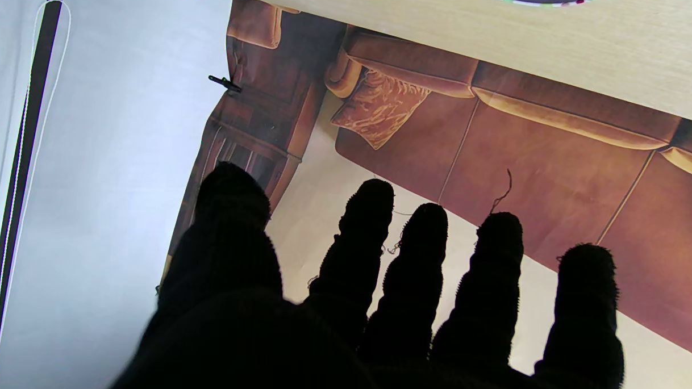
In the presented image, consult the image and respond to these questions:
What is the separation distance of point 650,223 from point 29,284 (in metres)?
1.54

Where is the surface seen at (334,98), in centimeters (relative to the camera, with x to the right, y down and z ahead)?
(-3.4, -29.2, 94.9)

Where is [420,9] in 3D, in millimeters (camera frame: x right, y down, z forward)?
(114, -285, 477)

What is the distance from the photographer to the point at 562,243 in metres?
0.61

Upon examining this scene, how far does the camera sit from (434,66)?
0.80 metres

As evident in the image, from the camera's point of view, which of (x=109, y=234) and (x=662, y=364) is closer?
(x=662, y=364)

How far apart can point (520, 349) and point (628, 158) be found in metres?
0.43

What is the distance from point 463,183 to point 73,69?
102.6cm

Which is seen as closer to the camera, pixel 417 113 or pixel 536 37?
pixel 536 37

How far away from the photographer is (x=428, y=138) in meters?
0.82

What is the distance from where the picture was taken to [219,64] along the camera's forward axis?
100.8 cm

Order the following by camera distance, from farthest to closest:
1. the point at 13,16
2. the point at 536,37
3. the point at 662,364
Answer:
the point at 13,16 → the point at 662,364 → the point at 536,37

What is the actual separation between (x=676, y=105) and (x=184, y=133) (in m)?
1.18

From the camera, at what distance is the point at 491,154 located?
0.71 meters

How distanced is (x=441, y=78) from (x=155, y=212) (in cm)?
103.1

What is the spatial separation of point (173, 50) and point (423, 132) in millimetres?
779

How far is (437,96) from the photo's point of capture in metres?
0.81

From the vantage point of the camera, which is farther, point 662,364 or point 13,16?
point 13,16

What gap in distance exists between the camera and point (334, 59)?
36.05 inches

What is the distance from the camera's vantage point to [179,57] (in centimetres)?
95.4

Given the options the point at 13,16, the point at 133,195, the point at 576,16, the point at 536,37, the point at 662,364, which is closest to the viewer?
the point at 576,16

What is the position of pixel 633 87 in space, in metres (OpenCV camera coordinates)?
(0.385, -0.144, 0.400)

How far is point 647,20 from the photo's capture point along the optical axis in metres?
0.27
